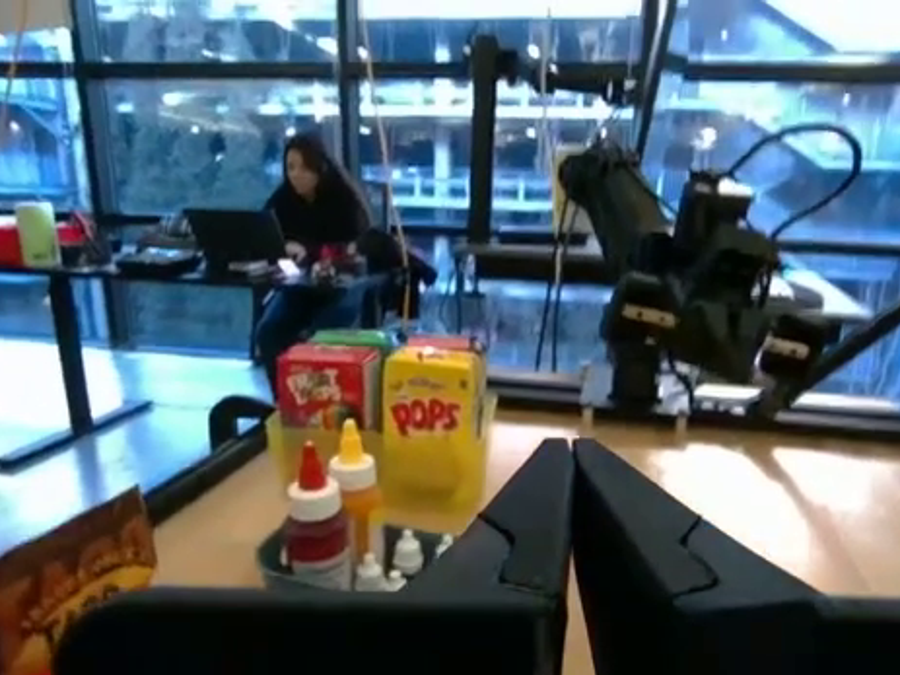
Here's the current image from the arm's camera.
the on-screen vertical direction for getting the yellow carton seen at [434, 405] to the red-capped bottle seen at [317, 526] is down
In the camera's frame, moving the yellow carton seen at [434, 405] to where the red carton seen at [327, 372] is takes 3 in to the left, 1 in up and 0 in back.
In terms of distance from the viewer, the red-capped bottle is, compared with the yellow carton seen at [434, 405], closer.
